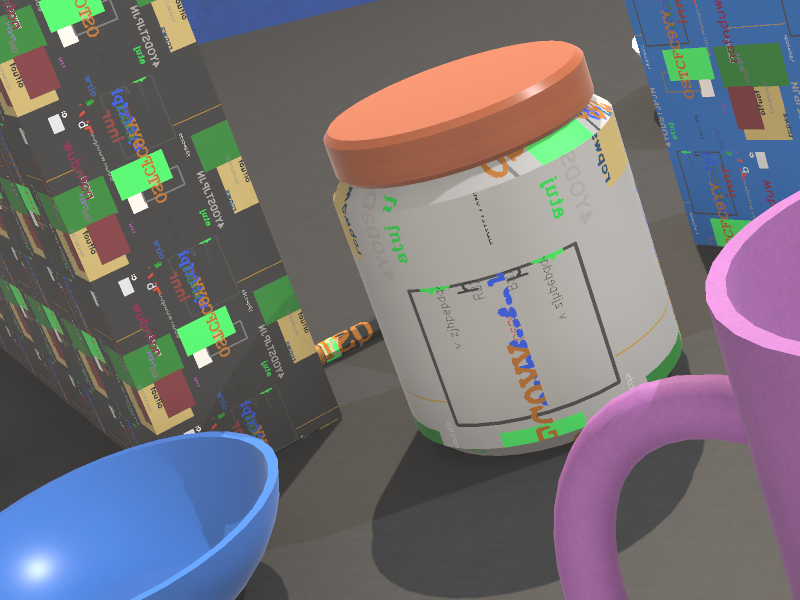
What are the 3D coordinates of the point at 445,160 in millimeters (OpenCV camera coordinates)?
(12, -38, 414)

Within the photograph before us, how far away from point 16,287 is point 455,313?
0.808ft

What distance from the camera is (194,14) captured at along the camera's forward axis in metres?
4.073

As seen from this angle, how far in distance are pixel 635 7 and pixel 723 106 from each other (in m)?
0.046

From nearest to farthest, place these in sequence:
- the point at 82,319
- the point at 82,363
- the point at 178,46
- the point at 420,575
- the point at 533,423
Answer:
the point at 420,575 < the point at 533,423 < the point at 178,46 < the point at 82,319 < the point at 82,363

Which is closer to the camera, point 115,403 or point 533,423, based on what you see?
point 533,423

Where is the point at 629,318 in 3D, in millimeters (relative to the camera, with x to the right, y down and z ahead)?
(66, 5, 437)

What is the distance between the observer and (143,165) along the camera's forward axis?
47.3cm

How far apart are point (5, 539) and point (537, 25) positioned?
66.2 cm

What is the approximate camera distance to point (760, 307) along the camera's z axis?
23.5 centimetres

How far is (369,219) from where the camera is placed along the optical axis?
1.411ft

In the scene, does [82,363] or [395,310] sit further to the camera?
[82,363]

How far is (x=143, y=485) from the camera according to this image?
46.7 centimetres

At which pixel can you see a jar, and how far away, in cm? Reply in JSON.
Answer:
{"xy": [503, 247], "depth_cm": 41.8}

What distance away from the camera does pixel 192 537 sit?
1.493 feet

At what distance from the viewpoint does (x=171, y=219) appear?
0.480 m

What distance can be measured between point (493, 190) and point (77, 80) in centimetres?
13.7

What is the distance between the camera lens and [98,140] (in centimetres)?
46.5
